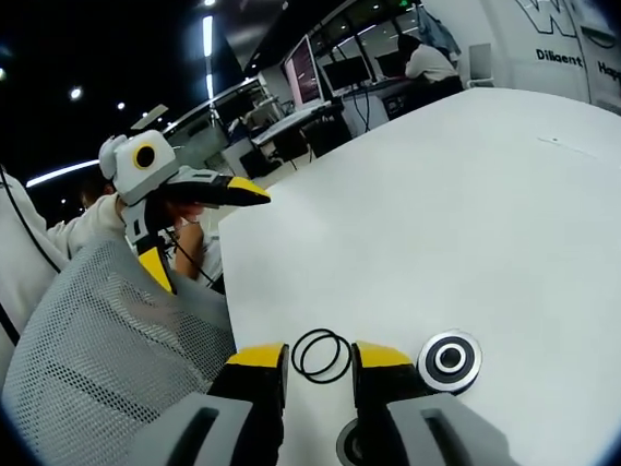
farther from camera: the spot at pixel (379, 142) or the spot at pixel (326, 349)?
The spot at pixel (379, 142) is further.
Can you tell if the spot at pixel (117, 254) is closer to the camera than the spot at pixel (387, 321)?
Nope
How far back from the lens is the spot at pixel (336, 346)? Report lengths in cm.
Somewhere near 16.9 centimeters.
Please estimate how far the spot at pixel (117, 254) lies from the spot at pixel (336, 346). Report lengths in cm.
Around 25.3 centimeters, point to point.
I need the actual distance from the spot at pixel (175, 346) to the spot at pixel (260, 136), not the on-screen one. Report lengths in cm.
I'd say 76.6 centimeters.
